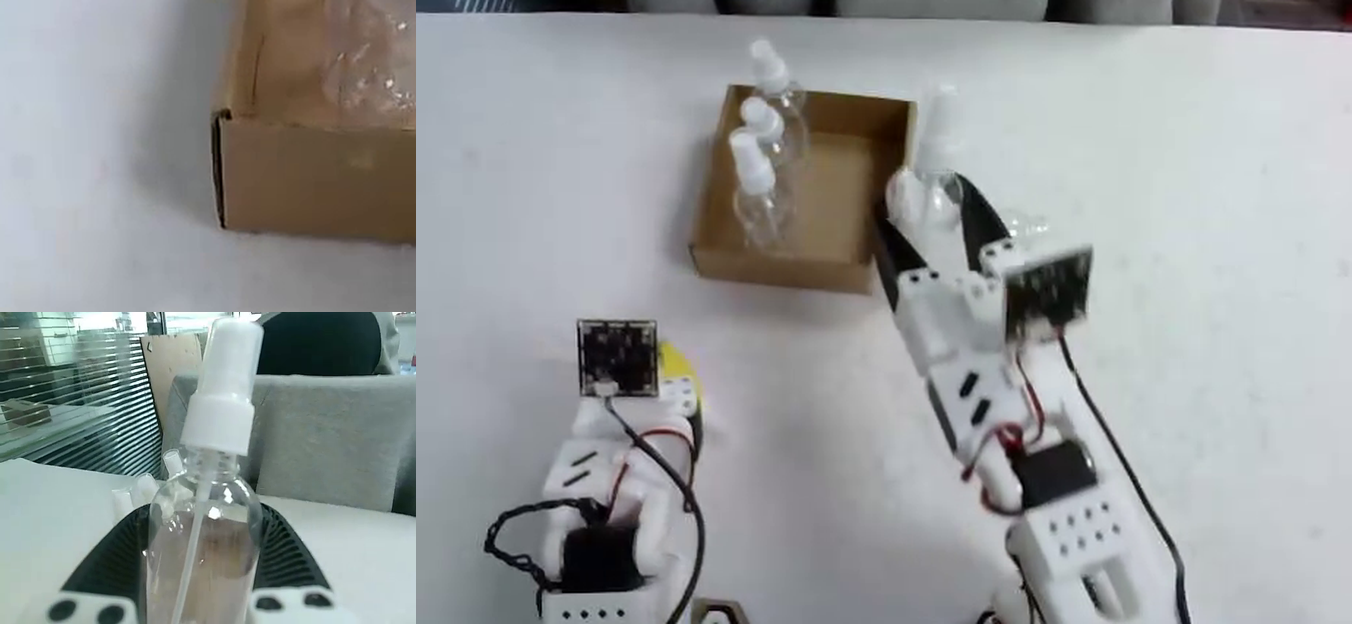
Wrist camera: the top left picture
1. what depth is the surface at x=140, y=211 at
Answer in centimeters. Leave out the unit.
25.7
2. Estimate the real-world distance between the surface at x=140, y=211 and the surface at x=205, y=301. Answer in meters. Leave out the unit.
0.044
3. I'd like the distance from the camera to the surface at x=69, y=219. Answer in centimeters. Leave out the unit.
25.7
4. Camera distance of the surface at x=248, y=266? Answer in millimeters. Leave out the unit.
240
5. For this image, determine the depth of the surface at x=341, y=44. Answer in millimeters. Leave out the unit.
291
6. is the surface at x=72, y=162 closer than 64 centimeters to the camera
Yes
